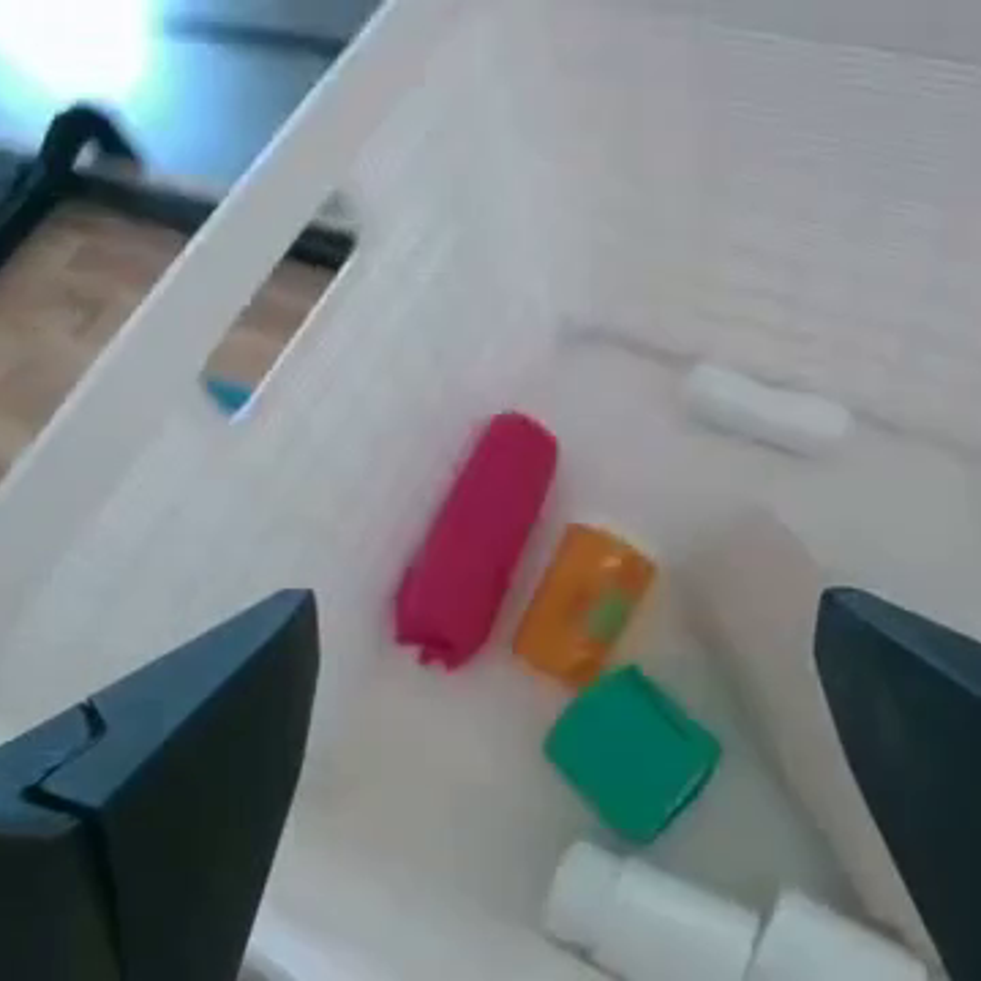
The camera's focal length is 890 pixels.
1. On a slide of this picture viewed from its printed side, which way from the white bottle at (x=660, y=930) is the red tube at (x=478, y=532), left or right?
left
2. Reading the picture as a north-up map, is the white bottle at (x=660, y=930) further north than the orange vial at (x=600, y=573)?
no
3. If you pull the white bottle at (x=660, y=930) toward the centre of the photo, on which side of it are you, left or right?
left
4. Using top-left origin pixel coordinates, which of the white bottle at (x=660, y=930) or the red tube at (x=478, y=532) has the minimum vertical coordinate?
the red tube
